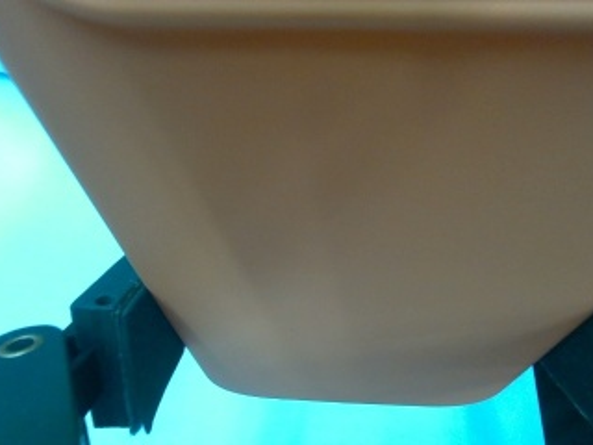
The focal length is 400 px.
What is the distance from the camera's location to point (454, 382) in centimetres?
8.9

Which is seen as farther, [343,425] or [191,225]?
[343,425]

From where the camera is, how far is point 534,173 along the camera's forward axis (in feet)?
0.144

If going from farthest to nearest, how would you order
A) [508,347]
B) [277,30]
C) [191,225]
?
[508,347], [191,225], [277,30]

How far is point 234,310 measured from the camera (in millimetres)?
71

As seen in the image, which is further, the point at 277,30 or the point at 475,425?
the point at 475,425

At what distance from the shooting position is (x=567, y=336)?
7.3 centimetres

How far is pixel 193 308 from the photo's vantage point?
2.89 inches

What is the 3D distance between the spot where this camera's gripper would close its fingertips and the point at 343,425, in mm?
91

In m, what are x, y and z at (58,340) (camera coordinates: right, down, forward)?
(-0.039, 0.019, 0.066)

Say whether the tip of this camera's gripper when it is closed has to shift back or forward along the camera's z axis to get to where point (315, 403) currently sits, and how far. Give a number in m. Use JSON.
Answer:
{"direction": "forward", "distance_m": 0.054}

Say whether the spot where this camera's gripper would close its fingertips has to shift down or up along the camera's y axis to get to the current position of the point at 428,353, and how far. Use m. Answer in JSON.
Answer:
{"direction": "down", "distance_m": 0.018}

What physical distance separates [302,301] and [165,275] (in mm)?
23

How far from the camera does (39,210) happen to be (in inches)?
8.76

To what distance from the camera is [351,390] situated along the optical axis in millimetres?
95

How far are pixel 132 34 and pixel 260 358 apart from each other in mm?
68

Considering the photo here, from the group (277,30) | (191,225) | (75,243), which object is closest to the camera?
(277,30)

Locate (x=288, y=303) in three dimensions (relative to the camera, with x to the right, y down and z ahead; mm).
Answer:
(-1, 14, 68)

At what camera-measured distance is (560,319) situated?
67 mm

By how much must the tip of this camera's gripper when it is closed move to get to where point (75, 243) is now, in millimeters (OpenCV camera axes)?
(-128, 4, 98)

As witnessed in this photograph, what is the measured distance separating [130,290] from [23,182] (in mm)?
207

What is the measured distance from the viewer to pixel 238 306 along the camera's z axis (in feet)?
0.230

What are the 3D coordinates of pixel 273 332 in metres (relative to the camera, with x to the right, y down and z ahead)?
(-0.004, 0.021, 0.076)

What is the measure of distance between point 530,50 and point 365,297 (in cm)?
4.2

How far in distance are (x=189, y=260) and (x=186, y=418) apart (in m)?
0.131
